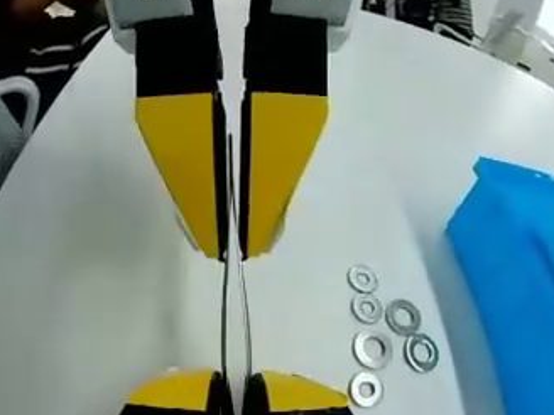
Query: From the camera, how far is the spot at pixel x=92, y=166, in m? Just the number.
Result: 0.183
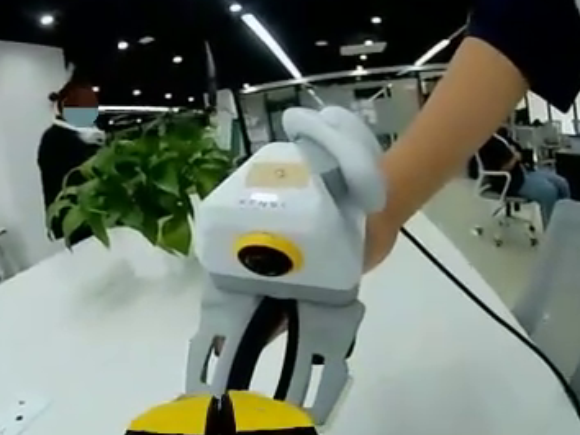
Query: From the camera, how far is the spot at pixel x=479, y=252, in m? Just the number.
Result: 2.626
